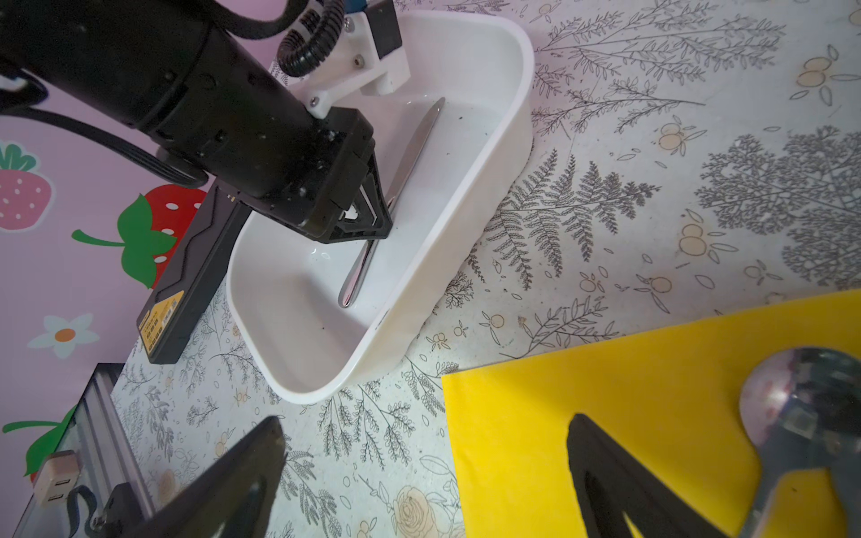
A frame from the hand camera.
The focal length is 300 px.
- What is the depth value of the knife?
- I'd say 25.9 cm.
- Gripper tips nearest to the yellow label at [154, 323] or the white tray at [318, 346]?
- I'd say the white tray.
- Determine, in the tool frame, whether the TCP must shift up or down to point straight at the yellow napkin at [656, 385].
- The gripper should go down.
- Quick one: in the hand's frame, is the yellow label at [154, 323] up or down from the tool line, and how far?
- Move 13.5 cm down.
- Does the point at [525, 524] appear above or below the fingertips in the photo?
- In the photo, the point at [525, 524] is below the fingertips.
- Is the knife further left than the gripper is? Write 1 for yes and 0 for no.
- 1
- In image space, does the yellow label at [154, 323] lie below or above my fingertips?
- The yellow label at [154, 323] appears above the fingertips in the 2D image.
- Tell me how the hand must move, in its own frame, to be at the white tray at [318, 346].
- Move 8.5 cm left, 8.1 cm down and 13.1 cm forward.
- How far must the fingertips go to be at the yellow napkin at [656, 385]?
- 12.5 cm in a straight line.
